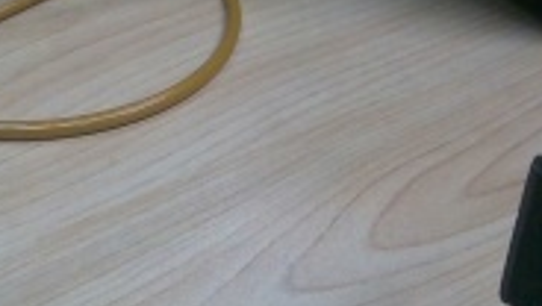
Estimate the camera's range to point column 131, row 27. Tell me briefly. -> Close to 9.4 inches.
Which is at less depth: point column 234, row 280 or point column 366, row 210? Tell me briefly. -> Point column 234, row 280 sits closer.
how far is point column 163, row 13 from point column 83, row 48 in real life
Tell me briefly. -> Approximately 1.6 inches.
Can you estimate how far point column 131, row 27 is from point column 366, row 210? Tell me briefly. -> Estimated: 4.4 inches.
